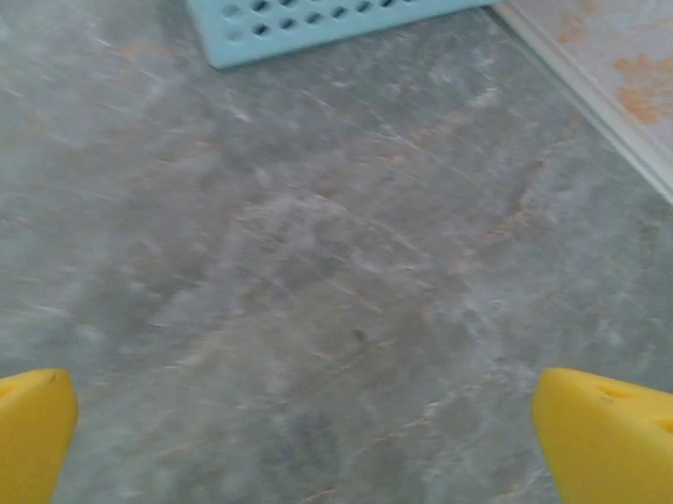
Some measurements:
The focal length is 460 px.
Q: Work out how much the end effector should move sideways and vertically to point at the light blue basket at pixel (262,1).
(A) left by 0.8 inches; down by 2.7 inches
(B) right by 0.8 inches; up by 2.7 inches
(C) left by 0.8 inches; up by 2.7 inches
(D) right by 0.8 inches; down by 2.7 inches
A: C
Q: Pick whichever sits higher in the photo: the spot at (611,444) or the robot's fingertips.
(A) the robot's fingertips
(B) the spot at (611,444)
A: A
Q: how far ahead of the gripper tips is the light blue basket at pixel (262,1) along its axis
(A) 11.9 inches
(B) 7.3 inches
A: B
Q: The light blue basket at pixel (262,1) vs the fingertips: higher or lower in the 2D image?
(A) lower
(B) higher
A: B
